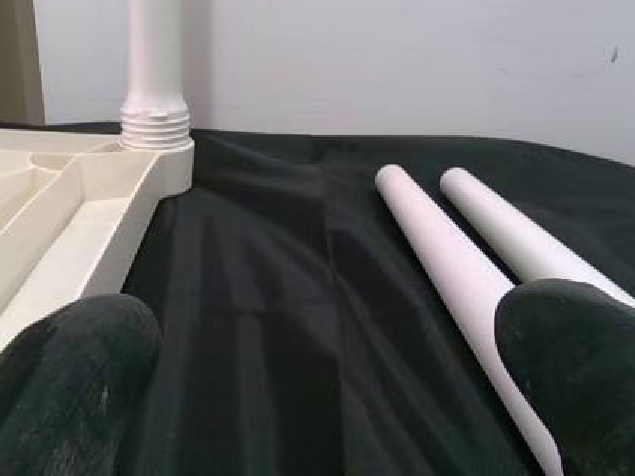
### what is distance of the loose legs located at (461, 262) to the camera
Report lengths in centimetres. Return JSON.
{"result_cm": 32.3}

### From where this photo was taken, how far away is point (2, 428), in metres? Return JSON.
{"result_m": 0.059}

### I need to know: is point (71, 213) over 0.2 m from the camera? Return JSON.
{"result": true}

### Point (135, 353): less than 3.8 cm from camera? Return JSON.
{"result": false}

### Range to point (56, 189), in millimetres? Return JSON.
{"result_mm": 351}

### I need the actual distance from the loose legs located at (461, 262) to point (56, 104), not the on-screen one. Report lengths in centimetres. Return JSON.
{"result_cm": 40.6}

